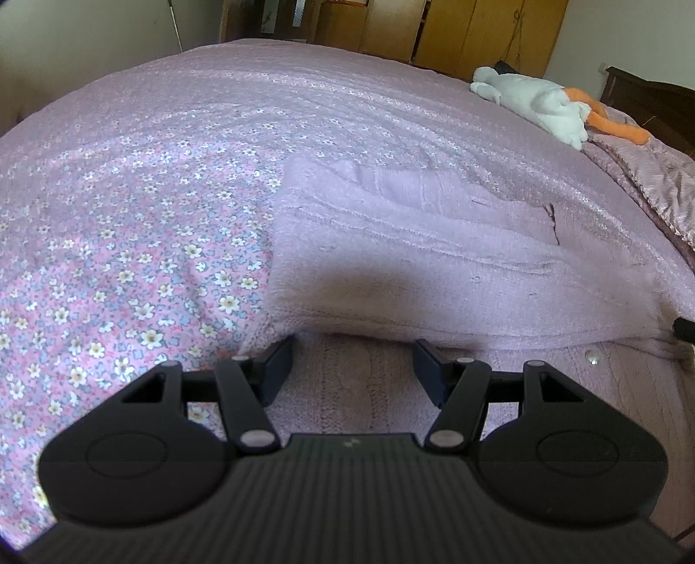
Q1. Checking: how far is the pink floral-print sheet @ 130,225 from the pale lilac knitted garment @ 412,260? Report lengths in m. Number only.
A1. 0.199

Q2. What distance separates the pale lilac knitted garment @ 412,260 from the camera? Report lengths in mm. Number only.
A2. 215

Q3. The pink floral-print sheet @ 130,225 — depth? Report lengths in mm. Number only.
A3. 188

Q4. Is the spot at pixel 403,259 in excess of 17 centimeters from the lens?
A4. yep

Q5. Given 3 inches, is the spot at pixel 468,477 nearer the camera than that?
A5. yep

